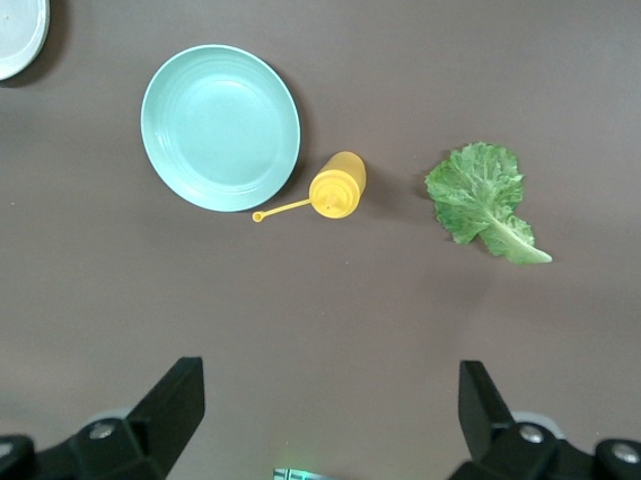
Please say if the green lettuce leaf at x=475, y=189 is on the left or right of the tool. right
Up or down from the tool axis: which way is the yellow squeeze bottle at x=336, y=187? up
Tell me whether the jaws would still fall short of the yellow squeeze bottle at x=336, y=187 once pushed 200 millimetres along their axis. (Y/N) Y
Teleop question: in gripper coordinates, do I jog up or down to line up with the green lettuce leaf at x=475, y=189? up
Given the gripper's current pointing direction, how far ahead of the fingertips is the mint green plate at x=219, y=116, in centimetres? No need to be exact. 39 centimetres
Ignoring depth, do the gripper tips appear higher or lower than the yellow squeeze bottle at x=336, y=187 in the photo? lower
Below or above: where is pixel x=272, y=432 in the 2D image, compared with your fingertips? below
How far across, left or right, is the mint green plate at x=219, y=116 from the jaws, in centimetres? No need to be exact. left: 16 centimetres
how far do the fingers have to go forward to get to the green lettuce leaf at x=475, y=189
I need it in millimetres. 363 millimetres
